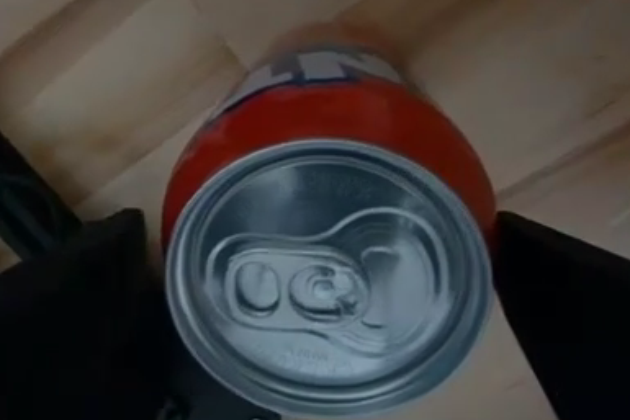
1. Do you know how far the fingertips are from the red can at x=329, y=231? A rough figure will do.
2 cm.
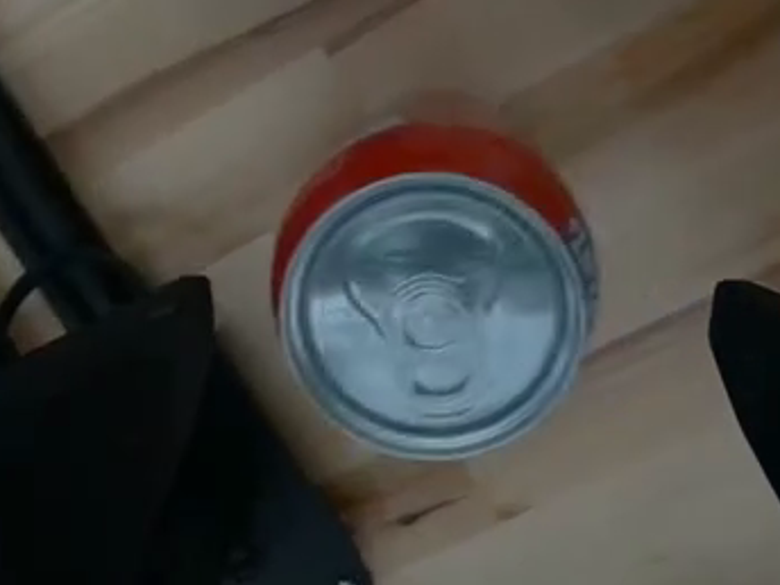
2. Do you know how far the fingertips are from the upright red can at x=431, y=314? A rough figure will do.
3 cm.
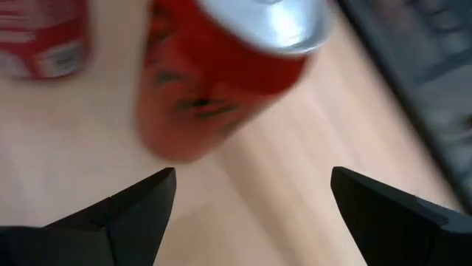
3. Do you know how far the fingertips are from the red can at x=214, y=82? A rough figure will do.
5 cm.
